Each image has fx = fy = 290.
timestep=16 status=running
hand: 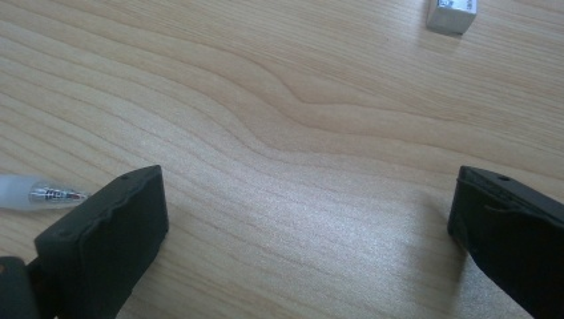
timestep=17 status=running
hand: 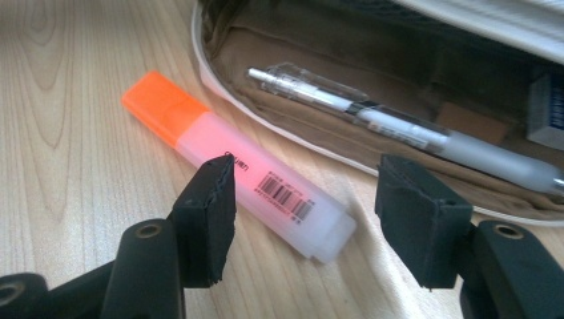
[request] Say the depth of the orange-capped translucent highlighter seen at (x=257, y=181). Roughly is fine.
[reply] I'd say 117 mm.
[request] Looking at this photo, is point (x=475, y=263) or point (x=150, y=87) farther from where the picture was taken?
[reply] Point (x=150, y=87) sits farther back.
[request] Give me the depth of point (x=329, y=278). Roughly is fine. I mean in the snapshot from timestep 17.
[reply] Its depth is about 115 mm.
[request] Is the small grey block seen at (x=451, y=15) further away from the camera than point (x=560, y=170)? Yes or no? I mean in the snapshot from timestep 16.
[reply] yes
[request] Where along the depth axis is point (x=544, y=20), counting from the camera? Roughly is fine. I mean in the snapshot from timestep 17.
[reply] Estimated at 74 mm.
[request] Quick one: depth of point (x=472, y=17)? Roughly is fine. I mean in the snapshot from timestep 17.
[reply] It's roughly 82 mm from the lens.
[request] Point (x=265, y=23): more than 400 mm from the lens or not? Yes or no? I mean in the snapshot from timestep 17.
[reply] no
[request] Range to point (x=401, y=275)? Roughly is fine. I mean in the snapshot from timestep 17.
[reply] Around 114 mm.
